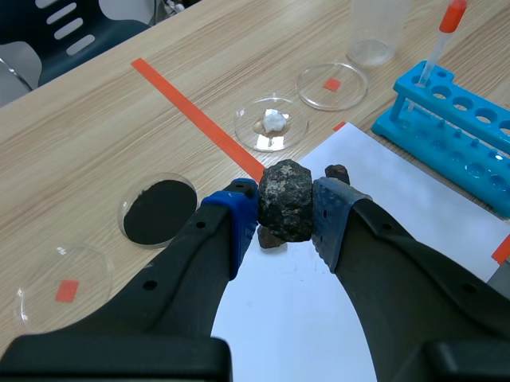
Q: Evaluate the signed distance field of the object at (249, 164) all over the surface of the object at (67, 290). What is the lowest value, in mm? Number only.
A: 206
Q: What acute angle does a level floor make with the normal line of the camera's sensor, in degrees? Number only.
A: 57
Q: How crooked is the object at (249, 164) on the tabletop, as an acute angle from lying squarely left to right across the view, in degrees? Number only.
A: 50
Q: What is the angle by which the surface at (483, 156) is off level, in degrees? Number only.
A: 1
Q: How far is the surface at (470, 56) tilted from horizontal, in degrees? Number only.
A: 0
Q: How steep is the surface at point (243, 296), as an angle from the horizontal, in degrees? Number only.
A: 0
